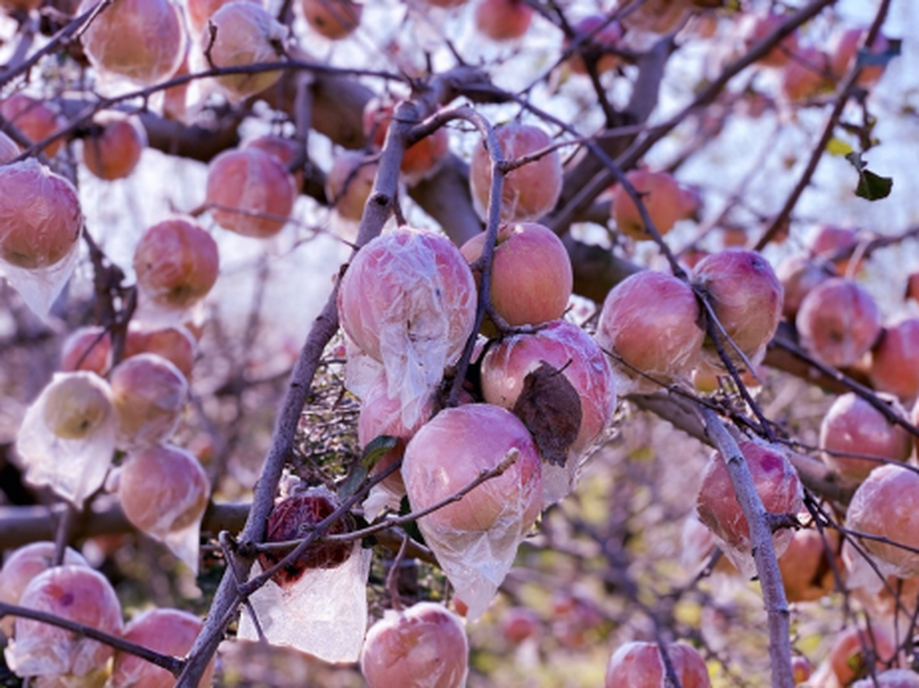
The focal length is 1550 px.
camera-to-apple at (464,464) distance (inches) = 32
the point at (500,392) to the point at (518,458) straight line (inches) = 2
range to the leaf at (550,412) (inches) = 34
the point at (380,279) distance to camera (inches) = 34
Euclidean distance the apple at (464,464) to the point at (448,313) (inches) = 4
